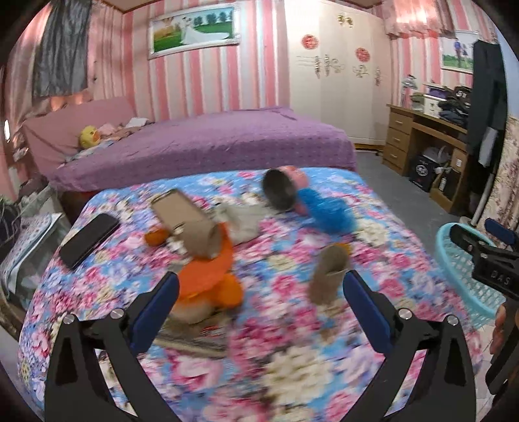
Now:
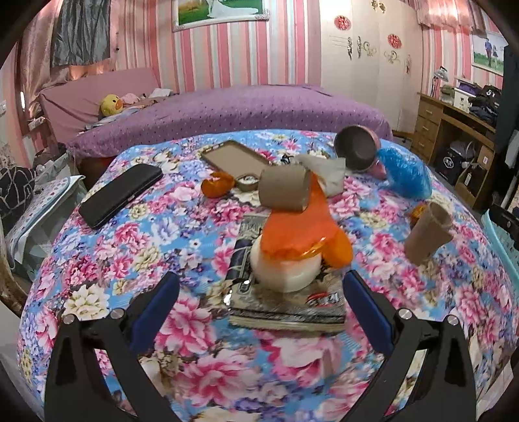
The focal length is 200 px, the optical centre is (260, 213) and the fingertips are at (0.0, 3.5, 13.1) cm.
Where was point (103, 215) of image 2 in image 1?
[77, 258]
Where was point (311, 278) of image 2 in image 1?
[204, 314]
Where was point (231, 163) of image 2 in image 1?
[171, 214]
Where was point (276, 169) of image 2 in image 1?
[194, 224]
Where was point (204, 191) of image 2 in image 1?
[147, 241]
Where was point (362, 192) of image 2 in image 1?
[280, 234]
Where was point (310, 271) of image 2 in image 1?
[201, 309]
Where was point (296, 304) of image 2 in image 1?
[194, 332]
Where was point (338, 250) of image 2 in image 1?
[222, 295]
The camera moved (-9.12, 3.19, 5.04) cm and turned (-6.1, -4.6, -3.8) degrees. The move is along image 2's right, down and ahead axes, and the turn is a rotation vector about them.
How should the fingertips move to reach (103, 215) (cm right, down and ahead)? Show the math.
In image 1: (77, 258)
Lens distortion: too large to triangulate
Estimated depth ≈ 21.8 cm
Right of the camera ≈ -22.0 cm
Down from the camera ≈ 0.3 cm
Offset = (right, down, depth) - fingertips = (-22.0, 0.3, 21.8) - (0.0, 3.5, 13.1) = (-22.0, -3.2, 8.7) cm
If I closed now, would that point be between the fingertips? no
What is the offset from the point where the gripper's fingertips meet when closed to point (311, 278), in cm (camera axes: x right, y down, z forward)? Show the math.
In image 1: (204, 314)
Lens distortion: too large to triangulate
Estimated depth ≈ 15.1 cm
Right of the camera ≈ 4.1 cm
Down from the camera ≈ 5.2 cm
Offset = (right, down, depth) - fingertips = (4.1, 5.2, 15.1) - (0.0, 3.5, 13.1) = (4.1, 1.7, 2.0) cm
If I closed now, would that point be between the fingertips? no
